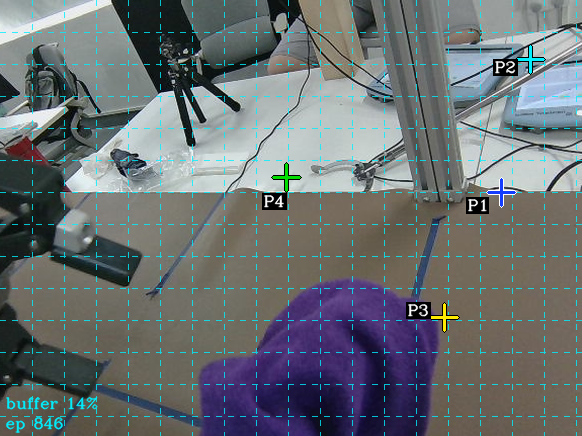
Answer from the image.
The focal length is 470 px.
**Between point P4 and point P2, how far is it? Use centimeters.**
59.7

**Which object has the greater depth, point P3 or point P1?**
point P1

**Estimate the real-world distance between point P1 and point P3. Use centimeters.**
21.2

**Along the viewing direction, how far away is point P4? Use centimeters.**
103.8

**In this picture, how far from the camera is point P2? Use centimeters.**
104.1

